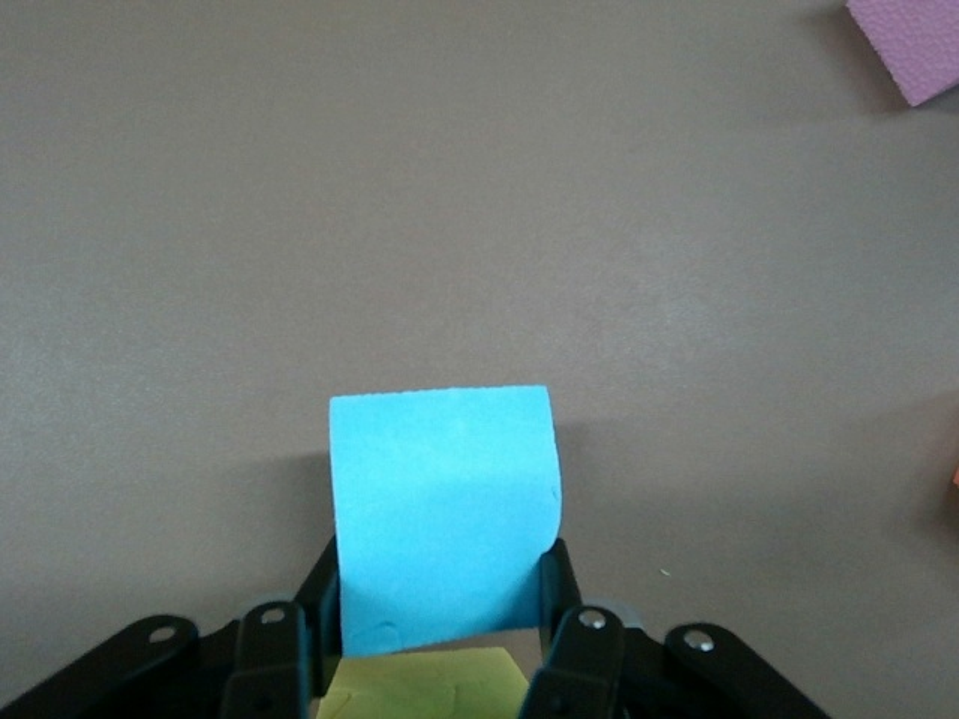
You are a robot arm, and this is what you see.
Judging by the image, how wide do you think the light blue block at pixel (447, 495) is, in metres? 0.054
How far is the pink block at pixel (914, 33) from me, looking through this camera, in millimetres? 254
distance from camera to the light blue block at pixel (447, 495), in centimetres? 13.8
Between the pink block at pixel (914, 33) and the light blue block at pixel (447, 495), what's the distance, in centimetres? 28.9
